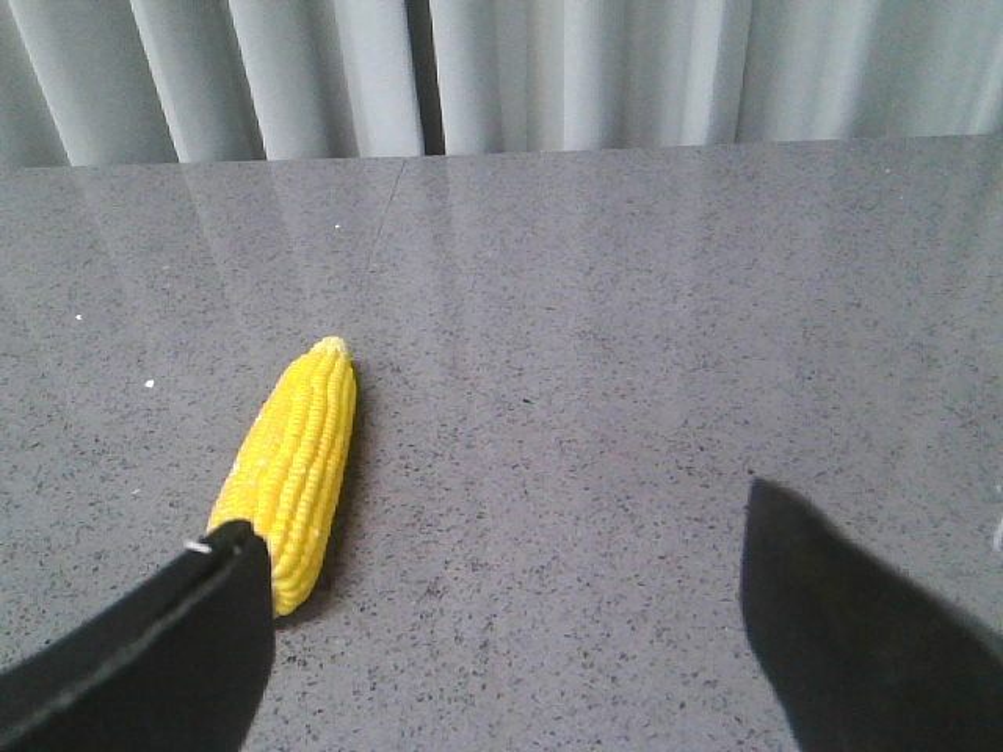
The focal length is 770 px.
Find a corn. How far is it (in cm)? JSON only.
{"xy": [284, 481], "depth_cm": 33.8}
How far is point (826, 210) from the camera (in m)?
0.605
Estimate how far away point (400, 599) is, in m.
0.340
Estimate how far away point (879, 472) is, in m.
0.385
